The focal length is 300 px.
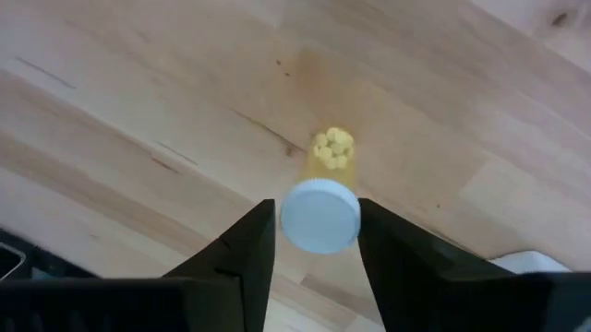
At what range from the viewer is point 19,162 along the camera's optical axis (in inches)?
7.69

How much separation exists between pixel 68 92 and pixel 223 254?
0.508 ft

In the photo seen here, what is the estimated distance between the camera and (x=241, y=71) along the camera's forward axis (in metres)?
0.14

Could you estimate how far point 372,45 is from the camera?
12.0 centimetres

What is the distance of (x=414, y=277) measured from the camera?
6.8 cm

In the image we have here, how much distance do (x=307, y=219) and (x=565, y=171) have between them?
120 millimetres

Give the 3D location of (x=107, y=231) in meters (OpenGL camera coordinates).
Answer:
(-0.131, -0.049, -0.210)

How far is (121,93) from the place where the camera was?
0.507 feet

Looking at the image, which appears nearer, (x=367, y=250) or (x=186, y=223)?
(x=367, y=250)

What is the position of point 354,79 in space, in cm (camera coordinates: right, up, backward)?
(2.6, 3.6, -12.8)

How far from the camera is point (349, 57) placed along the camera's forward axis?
0.12 m

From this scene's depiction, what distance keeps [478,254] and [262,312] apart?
13.0 cm

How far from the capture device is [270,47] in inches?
5.07

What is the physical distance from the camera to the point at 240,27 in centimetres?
12.7

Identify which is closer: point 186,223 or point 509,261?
point 509,261

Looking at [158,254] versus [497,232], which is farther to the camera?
[158,254]

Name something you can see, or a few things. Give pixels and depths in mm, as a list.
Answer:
- yellowish-orange medicine bottle [321,207]: 90 mm

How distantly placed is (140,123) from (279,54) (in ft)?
0.28
